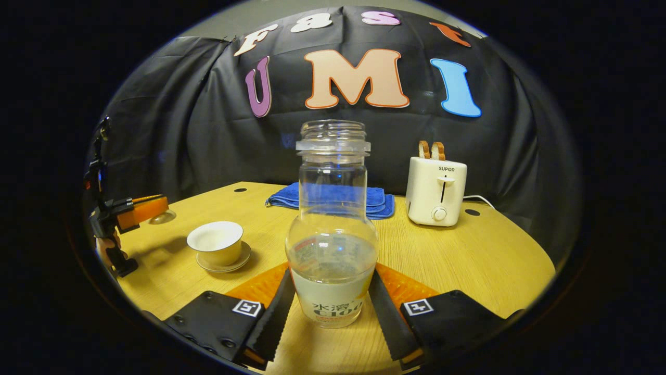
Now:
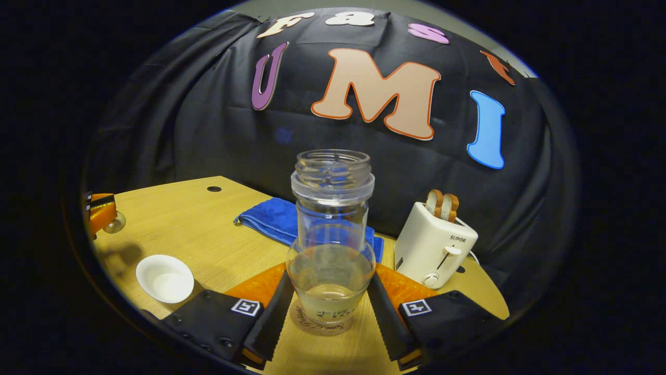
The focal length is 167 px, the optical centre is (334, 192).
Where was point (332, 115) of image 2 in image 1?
[323, 105]
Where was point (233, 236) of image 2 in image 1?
[266, 214]
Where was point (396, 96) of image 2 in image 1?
[369, 78]
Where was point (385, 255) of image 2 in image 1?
[397, 210]
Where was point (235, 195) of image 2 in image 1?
[260, 190]
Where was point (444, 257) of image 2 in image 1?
[442, 188]
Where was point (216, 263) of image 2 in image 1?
[255, 231]
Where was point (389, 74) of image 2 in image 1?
[358, 63]
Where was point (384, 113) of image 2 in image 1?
[364, 94]
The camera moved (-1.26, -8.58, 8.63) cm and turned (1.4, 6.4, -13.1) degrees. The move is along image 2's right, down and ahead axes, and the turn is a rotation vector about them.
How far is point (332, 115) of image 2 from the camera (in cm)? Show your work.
Match in image 1: (323, 105)
Lens distortion: too large to triangulate
Depth ≈ 45.6 cm
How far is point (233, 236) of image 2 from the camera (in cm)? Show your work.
Match in image 1: (266, 214)
Lens distortion: too large to triangulate
Depth ≈ 31.7 cm
